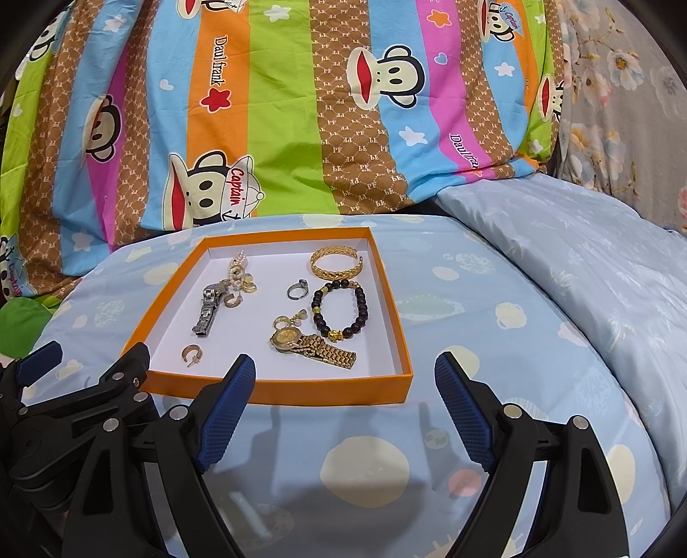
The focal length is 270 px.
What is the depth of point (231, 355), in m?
0.188
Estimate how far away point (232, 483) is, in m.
0.111
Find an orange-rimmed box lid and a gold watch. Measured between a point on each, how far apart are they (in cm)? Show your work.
Orange-rimmed box lid: pixel (239, 338), depth ≈ 20.4 cm
Gold watch: pixel (287, 340), depth ≈ 19.3 cm
Difference across the image ≈ 4.3 cm
Depth difference = 20.4 − 19.3 = 1.1 cm
Straight-line distance = √(difference across the image² + depth difference²) = √(4.3² + 1.1²) = 4.4 cm
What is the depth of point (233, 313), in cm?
23.1
